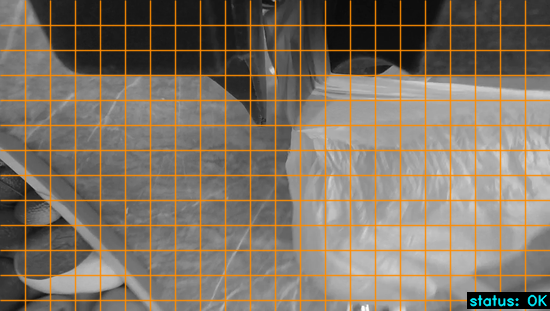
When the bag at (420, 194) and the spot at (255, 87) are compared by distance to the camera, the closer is the spot at (255, 87).
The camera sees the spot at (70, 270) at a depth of 0.301m.
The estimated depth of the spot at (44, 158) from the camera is 0.336m.
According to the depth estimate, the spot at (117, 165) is 0.353m from the camera.
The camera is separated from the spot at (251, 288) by 0.411m.
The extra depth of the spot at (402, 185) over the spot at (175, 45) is 0.162m.
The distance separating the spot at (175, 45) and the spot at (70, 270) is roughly 0.364m.
